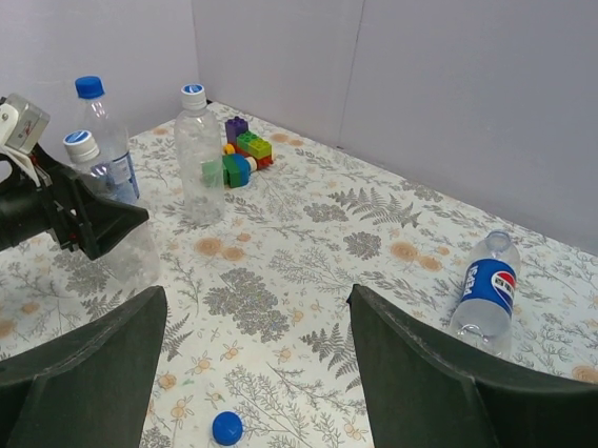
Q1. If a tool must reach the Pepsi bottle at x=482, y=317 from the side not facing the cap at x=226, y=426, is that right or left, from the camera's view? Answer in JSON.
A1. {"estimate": "right"}

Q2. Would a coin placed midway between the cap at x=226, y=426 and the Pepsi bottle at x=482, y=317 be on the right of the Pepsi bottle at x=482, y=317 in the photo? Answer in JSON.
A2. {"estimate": "no"}

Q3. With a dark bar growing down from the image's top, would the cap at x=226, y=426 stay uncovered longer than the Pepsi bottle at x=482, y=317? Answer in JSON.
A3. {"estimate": "yes"}

